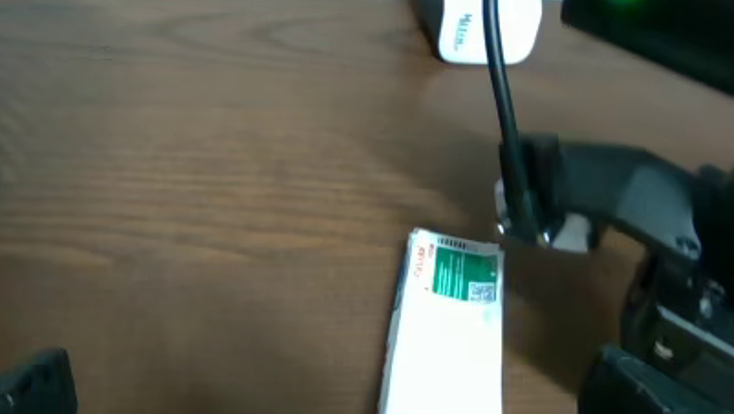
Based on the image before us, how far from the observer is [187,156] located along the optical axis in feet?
1.25

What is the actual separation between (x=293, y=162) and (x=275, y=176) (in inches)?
0.77

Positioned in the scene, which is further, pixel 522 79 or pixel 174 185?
pixel 522 79

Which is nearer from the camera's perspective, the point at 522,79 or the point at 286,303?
the point at 286,303

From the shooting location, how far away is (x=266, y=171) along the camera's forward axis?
38.5cm

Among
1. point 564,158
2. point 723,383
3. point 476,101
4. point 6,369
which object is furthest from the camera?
point 476,101

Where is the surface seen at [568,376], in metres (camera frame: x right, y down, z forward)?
(0.102, 0.086, 0.317)

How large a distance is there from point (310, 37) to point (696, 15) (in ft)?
1.26

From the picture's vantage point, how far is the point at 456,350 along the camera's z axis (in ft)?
0.95

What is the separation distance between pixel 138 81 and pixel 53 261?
6.78 inches

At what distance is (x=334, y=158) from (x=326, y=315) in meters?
0.13

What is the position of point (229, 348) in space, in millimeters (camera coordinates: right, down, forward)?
(-68, 69, 293)

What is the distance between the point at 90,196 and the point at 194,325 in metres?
0.11

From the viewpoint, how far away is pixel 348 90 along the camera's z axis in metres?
0.46

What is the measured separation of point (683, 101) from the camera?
21.06 inches

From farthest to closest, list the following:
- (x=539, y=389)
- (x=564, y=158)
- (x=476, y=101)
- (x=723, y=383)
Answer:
(x=476, y=101)
(x=539, y=389)
(x=564, y=158)
(x=723, y=383)

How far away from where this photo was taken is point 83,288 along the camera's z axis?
0.988 ft

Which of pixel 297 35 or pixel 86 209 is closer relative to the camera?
pixel 86 209

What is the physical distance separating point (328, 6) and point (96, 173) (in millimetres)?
295

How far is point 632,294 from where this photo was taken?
22.1 cm

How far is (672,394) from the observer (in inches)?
3.11

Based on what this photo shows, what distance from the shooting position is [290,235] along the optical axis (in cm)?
35.1

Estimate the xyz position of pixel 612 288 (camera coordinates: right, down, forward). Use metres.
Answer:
(0.144, 0.048, 0.366)
